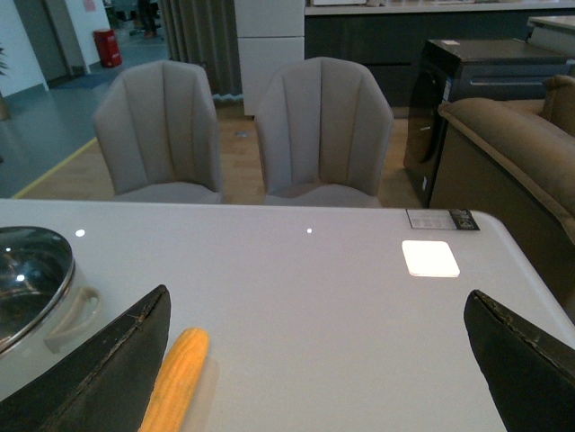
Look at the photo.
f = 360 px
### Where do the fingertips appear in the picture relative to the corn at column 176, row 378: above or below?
above

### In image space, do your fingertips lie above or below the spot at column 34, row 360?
above

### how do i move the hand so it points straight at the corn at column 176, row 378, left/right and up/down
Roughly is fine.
left by 13cm; down by 28cm

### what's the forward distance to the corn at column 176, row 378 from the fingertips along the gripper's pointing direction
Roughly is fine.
18cm

